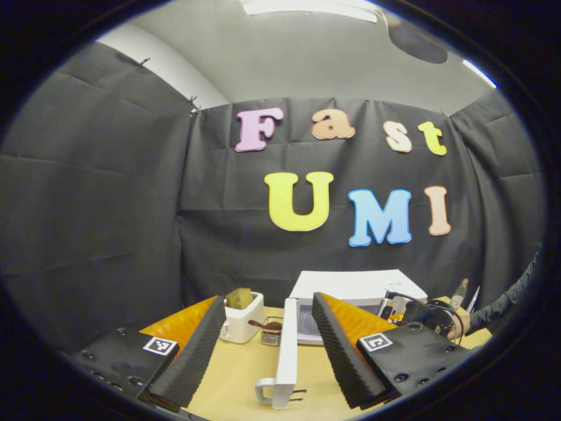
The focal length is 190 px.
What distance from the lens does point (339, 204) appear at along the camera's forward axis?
0.93 m

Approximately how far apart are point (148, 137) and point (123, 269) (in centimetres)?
74.7

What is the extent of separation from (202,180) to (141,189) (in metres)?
0.36

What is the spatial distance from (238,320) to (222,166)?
884 mm

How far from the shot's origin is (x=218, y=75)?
189.3cm

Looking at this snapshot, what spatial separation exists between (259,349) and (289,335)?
1.117 ft

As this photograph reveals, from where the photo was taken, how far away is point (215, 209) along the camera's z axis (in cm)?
94.7

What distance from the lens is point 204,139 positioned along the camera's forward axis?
1054mm

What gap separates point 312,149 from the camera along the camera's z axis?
3.253 ft

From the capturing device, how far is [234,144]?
1046 millimetres

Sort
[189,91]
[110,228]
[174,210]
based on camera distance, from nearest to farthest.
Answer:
1. [110,228]
2. [174,210]
3. [189,91]

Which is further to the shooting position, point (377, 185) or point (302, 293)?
point (377, 185)

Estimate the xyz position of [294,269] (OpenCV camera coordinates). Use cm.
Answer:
(7.2, 33.0, 88.5)

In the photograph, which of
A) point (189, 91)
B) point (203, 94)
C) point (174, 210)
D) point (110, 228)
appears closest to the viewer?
point (110, 228)

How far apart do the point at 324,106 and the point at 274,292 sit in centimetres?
130.7

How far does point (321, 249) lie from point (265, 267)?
29.5cm

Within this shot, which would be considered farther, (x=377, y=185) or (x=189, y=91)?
(x=189, y=91)

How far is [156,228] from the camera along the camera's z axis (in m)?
0.76

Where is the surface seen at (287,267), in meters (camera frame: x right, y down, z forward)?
(0.039, 0.321, 0.888)

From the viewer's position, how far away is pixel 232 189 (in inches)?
38.30

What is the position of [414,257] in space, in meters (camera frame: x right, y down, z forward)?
(0.761, 0.290, 0.820)

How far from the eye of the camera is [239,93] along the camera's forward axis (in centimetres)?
234.2
